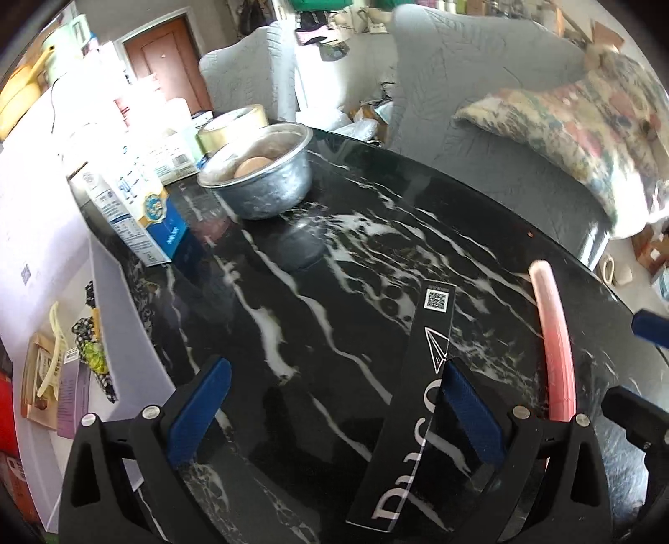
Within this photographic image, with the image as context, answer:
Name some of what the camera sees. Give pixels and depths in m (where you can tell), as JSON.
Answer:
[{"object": "pink stick-shaped box", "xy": [554, 339]}, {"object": "tape roll", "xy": [234, 125], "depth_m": 0.271}, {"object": "milk carton", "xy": [130, 209], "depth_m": 0.149}, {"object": "metal bowl", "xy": [264, 184], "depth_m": 0.167}, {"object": "black marble table", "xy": [335, 259], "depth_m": 0.172}]

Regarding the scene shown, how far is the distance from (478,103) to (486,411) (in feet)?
1.088

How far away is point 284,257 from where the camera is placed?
181mm

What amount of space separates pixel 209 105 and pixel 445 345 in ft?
13.179

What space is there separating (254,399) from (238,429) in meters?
0.020

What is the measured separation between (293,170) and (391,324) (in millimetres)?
126

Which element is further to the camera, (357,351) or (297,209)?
(297,209)

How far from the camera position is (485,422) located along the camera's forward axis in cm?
6.4

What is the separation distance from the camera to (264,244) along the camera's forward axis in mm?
192

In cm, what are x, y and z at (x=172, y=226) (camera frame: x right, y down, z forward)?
(-15.0, -5.3, 20.2)

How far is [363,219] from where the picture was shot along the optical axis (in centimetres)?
19.1

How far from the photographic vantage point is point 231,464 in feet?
0.346

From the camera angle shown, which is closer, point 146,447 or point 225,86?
point 146,447

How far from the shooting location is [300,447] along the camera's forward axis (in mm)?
109

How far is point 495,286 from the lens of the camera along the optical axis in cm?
14.1

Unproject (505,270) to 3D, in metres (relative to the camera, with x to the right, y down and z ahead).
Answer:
(0.117, -0.009, 0.146)

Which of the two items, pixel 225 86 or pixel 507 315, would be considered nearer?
pixel 507 315

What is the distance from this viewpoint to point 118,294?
0.158 m
